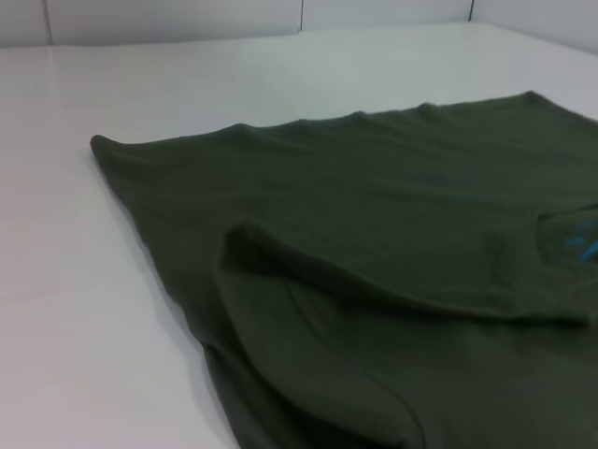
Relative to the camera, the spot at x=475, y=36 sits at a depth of 99.9 cm.
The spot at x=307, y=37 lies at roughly 92.5 cm from the camera.
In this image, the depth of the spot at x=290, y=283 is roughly 34.0 cm.
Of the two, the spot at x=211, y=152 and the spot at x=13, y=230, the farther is the spot at x=211, y=152.
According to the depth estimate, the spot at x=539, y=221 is 42.1 cm from the camera.
